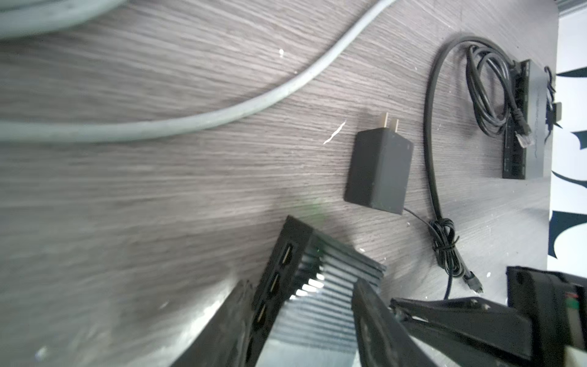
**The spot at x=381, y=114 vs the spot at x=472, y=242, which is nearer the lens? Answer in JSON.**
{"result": "spot at x=381, y=114"}

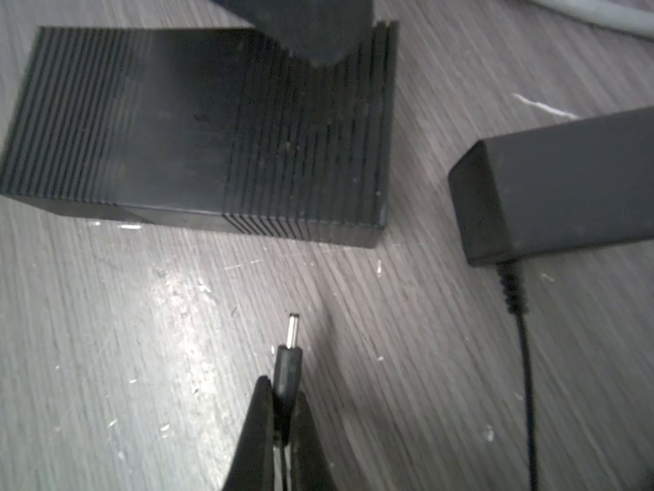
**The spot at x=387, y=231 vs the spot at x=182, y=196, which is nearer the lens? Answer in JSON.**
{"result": "spot at x=182, y=196"}

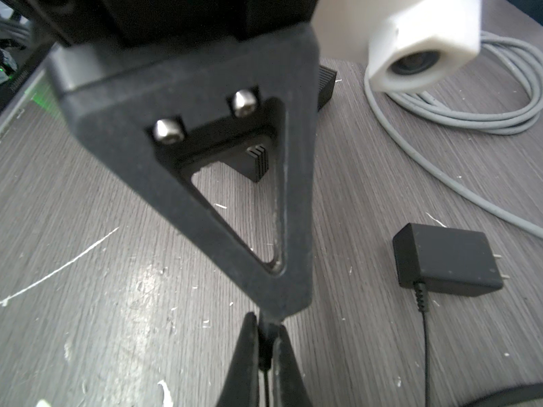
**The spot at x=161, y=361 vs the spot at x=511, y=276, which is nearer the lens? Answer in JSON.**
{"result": "spot at x=161, y=361"}

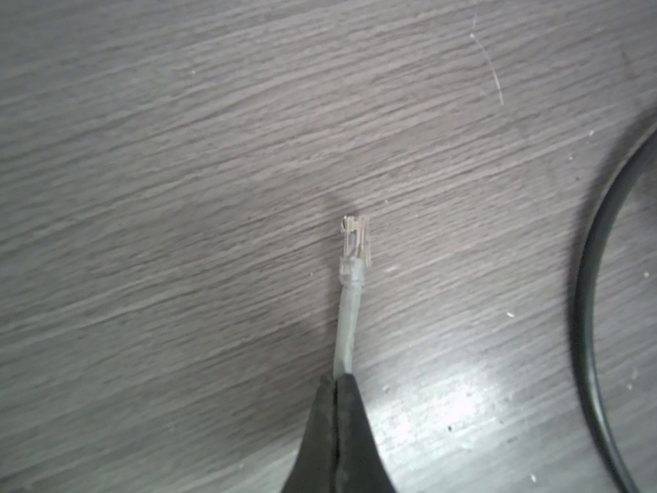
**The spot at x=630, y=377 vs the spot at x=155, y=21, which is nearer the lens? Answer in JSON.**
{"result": "spot at x=155, y=21"}

